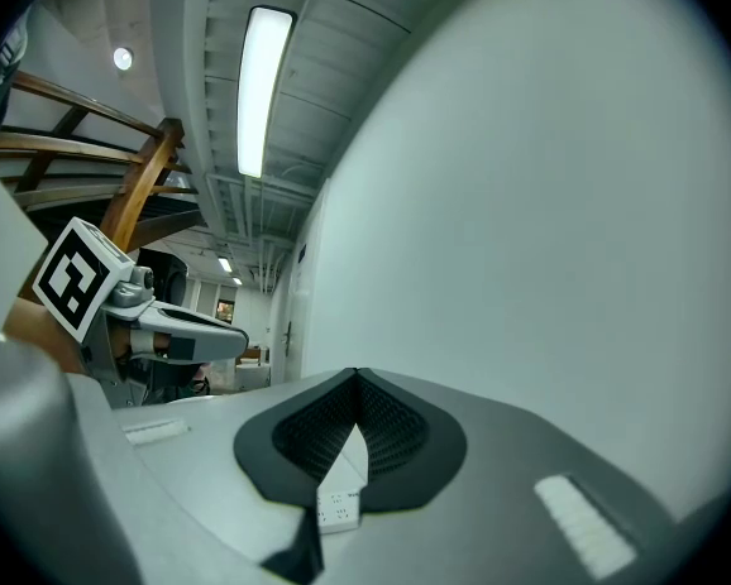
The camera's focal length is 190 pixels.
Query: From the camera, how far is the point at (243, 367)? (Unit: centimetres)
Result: 298.9 centimetres
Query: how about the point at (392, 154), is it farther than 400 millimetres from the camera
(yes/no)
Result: yes
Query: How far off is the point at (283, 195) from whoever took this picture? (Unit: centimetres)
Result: 156.7 centimetres
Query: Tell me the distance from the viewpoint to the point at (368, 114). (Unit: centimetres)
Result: 72.2 centimetres
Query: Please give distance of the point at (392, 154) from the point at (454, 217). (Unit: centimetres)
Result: 35.1 centimetres
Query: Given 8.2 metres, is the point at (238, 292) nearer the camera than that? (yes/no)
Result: yes
